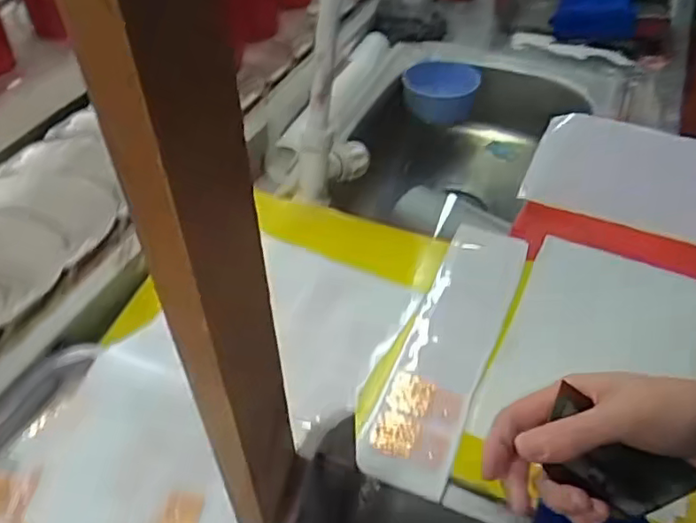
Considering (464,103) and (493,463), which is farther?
(464,103)

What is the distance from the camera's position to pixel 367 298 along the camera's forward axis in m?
0.58

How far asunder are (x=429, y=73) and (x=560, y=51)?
0.782 feet

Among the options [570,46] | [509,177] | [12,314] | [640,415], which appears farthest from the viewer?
[570,46]

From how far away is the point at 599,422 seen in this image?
0.34 m

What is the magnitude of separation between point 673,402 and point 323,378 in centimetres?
28.7

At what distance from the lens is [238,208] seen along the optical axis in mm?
211

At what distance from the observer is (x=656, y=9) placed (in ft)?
3.47

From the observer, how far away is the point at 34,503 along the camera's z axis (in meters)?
0.44

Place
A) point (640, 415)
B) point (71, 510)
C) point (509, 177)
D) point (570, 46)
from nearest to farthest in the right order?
1. point (640, 415)
2. point (71, 510)
3. point (509, 177)
4. point (570, 46)

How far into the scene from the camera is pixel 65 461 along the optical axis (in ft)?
1.49

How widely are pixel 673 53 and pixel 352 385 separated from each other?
82.7cm

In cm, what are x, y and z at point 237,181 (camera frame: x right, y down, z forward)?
(-3.7, -2.7, 20.5)

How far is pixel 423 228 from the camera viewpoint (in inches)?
34.97

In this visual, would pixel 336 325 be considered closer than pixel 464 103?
Yes

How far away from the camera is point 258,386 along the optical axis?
26.5 centimetres

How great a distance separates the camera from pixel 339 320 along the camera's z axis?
573mm

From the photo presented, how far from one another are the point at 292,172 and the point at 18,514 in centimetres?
48.3

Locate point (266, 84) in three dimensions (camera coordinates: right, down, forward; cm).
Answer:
(-10.6, -23.0, 80.0)

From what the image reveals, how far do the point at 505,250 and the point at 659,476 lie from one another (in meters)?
0.31

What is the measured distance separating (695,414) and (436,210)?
0.57 meters

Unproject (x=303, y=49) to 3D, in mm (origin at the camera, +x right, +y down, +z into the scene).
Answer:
(-66, -312, 904)

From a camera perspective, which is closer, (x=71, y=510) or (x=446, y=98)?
(x=71, y=510)
